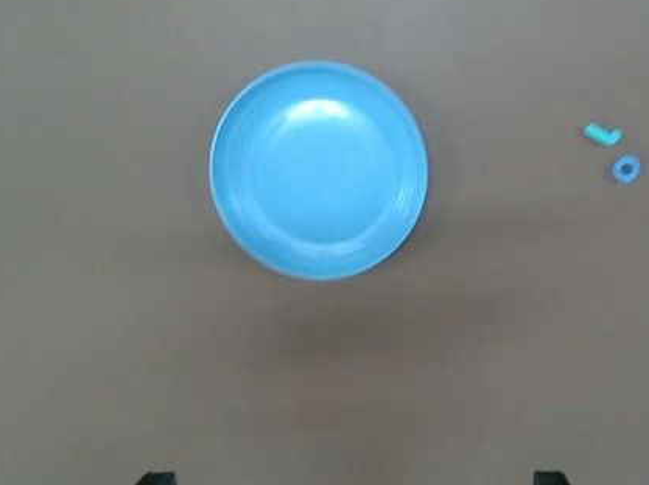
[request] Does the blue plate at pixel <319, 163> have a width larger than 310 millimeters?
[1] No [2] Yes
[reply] 1
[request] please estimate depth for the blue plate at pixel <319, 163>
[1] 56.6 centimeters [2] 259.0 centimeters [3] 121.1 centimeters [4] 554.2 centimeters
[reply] 1
